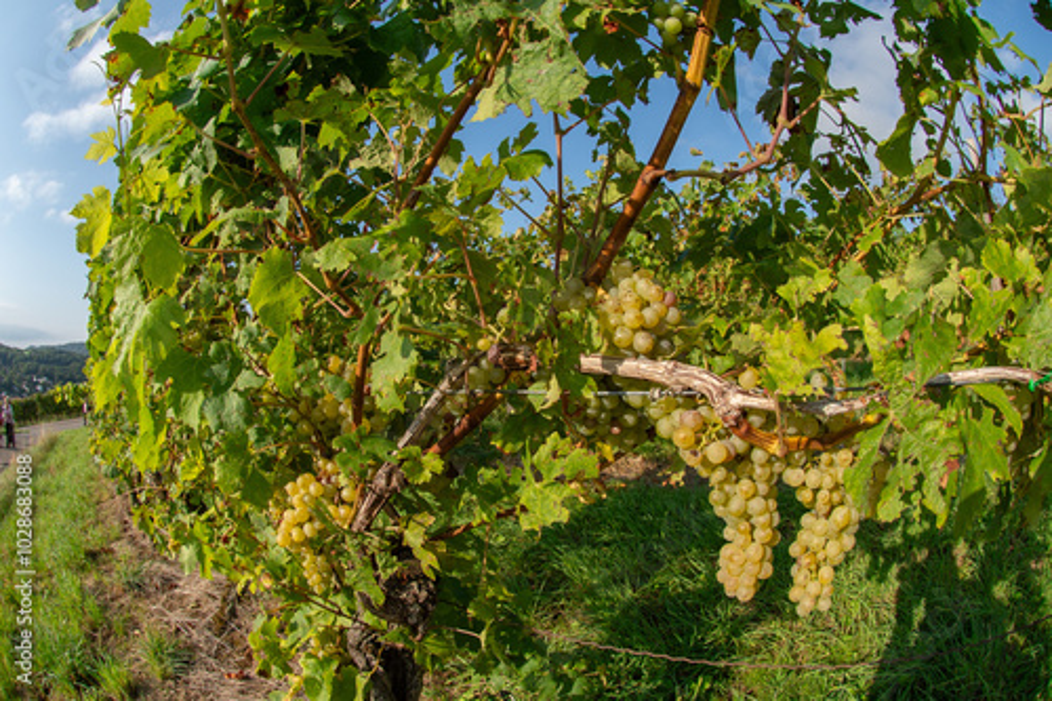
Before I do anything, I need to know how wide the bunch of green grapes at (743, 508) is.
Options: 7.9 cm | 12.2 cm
7.9 cm
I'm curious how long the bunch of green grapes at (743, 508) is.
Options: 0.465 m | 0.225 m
0.225 m
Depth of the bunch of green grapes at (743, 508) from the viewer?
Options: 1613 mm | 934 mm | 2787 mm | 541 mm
934 mm
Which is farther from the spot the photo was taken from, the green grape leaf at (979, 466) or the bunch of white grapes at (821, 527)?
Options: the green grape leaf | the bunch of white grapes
the bunch of white grapes
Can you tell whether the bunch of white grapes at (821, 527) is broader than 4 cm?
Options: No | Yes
Yes
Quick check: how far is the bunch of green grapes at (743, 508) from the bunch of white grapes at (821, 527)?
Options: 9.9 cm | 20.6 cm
9.9 cm
